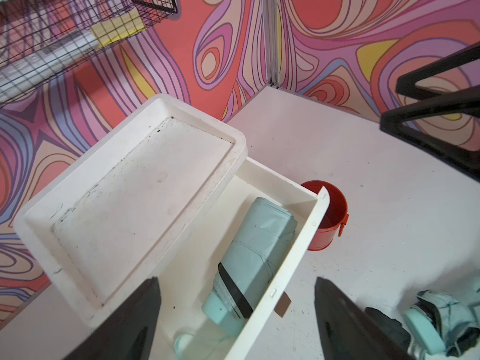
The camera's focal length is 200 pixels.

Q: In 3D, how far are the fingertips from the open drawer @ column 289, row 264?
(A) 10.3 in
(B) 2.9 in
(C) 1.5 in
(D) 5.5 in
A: D
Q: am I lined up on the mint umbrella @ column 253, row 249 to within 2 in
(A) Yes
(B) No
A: B
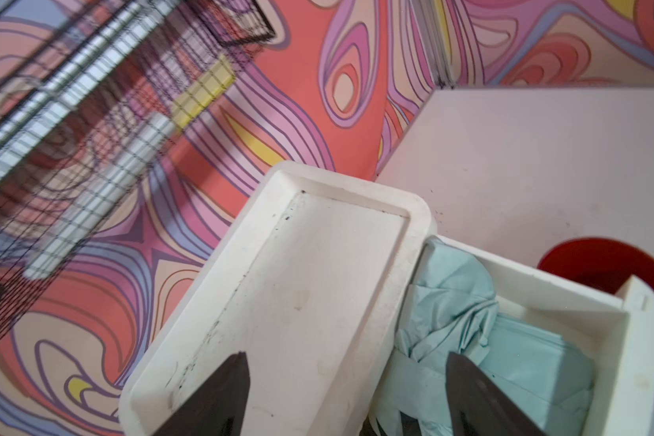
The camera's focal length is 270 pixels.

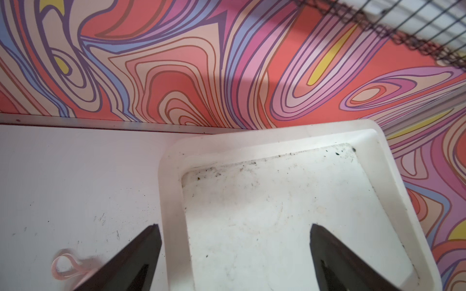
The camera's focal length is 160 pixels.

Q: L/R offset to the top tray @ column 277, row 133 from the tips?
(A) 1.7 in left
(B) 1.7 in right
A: B
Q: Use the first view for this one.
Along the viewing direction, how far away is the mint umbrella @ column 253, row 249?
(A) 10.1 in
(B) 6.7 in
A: A
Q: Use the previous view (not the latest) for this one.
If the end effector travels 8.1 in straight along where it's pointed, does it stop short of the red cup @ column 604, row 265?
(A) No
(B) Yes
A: A
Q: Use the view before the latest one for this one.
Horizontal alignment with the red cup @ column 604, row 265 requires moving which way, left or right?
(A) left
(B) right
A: B
